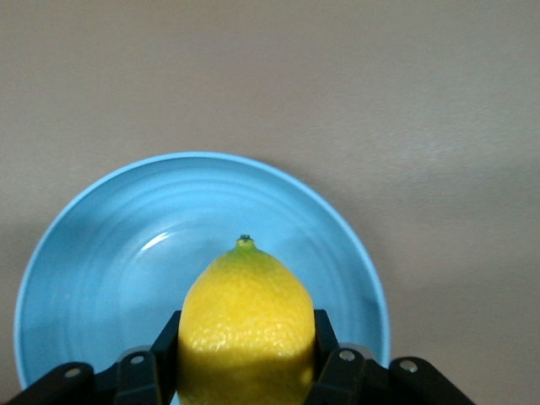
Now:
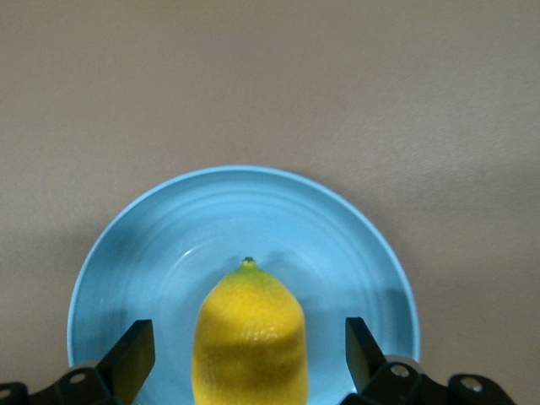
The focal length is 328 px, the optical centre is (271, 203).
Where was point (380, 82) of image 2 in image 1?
[355, 66]
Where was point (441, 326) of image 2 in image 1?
[415, 324]
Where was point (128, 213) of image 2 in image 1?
[83, 202]
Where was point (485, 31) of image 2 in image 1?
[467, 14]
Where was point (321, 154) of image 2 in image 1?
[293, 142]
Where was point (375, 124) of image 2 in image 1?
[350, 111]
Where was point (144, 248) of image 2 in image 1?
[102, 239]
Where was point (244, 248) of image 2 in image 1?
[210, 241]
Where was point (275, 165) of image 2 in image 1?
[244, 153]
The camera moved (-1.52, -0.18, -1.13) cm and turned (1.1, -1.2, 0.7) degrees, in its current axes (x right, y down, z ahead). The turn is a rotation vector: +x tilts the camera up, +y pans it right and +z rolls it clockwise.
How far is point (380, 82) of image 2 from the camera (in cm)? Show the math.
Match in image 1: (355, 66)
Lens distortion: small
Without the rotation = (355, 66) rotated by (-1.1, 1.2, -0.7) degrees = (360, 72)
Disparity in x = 360 - 380 = -20 px
Pixels from centre = 360 - 271 = 89 px
Depth = (focal length * move right - pixels from centre * move ahead) / disparity = (328 * (-1.52) - 89 * (-1.13)) / (-20) = (-498.56 - (-100.57)) / (-20) = -397.99 / (-20) = 19.9 cm
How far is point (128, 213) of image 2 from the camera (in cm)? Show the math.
Match in image 1: (83, 202)
Lens distortion: small
Without the rotation = (83, 202) rotated by (-1.1, 1.2, -0.7) degrees = (92, 211)
Disparity in x = 92 - 128 = -36 px
Pixels from centre = 92 - 271 = -179 px
Depth = (focal length * move right - pixels from centre * move ahead) / disparity = (328 * (-1.52) - (-179) * (-1.13)) / (-36) = (-498.56 - 202.27) / (-36) = -700.83 / (-36) = 19.5 cm
